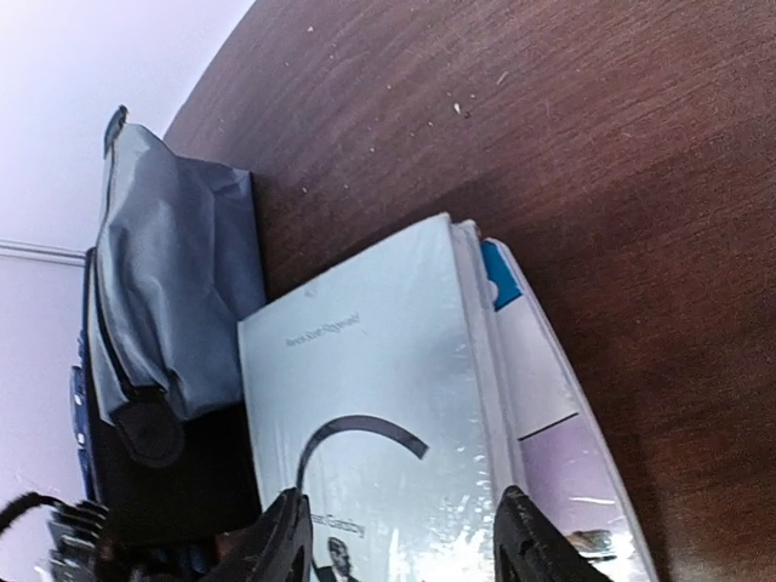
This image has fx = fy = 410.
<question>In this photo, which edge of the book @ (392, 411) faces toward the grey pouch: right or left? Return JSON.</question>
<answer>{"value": "left"}</answer>
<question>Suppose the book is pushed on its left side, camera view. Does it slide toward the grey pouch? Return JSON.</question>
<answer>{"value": "no"}</answer>
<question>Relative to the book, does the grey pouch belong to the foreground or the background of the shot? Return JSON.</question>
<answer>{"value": "the background"}</answer>
